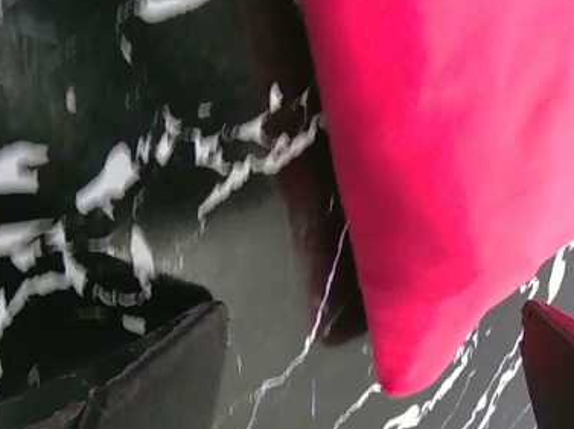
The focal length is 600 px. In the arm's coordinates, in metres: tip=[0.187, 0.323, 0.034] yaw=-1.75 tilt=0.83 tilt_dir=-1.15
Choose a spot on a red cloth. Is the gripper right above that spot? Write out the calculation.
Red cloth: pixel (526, 28)
Spot straight below the gripper: (299, 275)
Offset right in the image ≈ 0.061 m
Offset up in the image ≈ 0.064 m
Image right, in the arm's axes = (cos(yaw), sin(yaw)) = (cos(-1.75), sin(-1.75)) = (-0.178, -0.984)
Image up, in the arm's axes = (-sin(yaw), cos(yaw)) = (0.984, -0.178)
Move = offset right × image right + offset up × image up = 0.061 × (-0.178, -0.984) + 0.064 × (0.984, -0.178) = (0.052, -0.071) m
New position = tip + move = (0.187, 0.323) + (0.052, -0.071) = (0.239, 0.252) m
Distance to move = √(0.052² + (-0.071)²) = 0.088 m
Lined up (within 0.02 m)? 0.088 ≥ 0.02, so no
